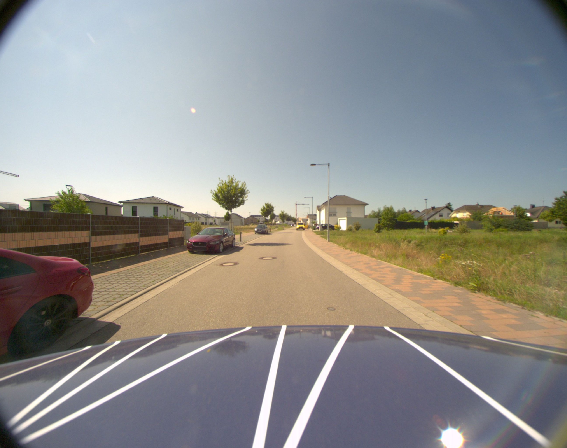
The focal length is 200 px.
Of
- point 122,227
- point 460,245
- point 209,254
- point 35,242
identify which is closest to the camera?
point 35,242

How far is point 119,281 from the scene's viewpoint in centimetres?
592

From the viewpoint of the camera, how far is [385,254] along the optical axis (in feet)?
28.3

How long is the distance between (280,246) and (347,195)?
1561 inches

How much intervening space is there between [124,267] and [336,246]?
11488 mm

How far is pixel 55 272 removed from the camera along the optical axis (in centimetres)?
301

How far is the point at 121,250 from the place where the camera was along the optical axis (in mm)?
8693

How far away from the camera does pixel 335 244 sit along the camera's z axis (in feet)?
49.3

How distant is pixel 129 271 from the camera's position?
7004mm

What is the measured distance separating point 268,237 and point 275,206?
12.0 meters

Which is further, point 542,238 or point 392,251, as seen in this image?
point 542,238

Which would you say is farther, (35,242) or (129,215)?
(129,215)

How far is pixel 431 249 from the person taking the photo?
48.1 ft

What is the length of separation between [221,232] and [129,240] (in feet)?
16.0

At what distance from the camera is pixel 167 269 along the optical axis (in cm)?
751

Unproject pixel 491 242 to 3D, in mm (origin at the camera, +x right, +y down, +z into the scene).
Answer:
(19052, 1493, 18307)

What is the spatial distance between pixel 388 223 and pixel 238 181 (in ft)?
91.6

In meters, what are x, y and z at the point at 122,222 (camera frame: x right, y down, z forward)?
(-7.13, -0.17, 8.75)

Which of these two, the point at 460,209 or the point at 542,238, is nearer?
the point at 542,238

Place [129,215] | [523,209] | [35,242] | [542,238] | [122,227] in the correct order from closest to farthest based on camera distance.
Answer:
[35,242] → [122,227] → [542,238] → [129,215] → [523,209]

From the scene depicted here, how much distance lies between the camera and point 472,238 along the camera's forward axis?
19.0 m

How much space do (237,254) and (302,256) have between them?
399 cm

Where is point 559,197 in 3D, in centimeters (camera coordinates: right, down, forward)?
(3793, -389, 2744)
